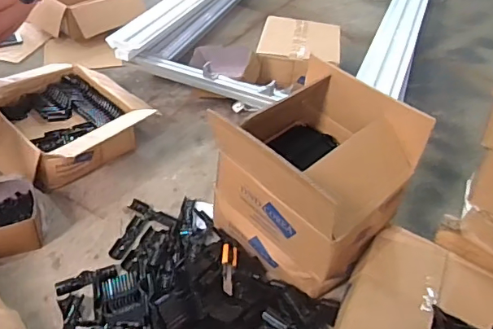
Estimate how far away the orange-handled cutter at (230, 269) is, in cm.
104.2
